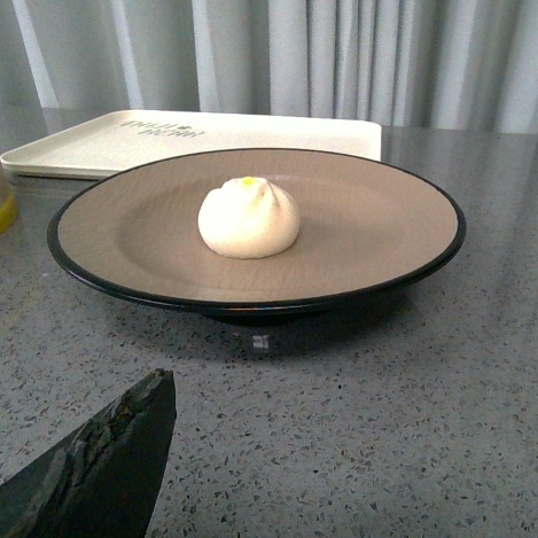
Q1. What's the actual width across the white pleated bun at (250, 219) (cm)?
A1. Approximately 5.8 centimetres.

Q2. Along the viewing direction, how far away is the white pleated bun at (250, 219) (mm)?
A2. Approximately 245 millimetres.

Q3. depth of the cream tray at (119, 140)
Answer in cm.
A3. Approximately 57.3 centimetres.

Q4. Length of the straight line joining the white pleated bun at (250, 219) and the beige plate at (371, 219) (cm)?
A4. Approximately 8.7 centimetres.

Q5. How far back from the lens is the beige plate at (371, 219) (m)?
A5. Approximately 0.296 metres.

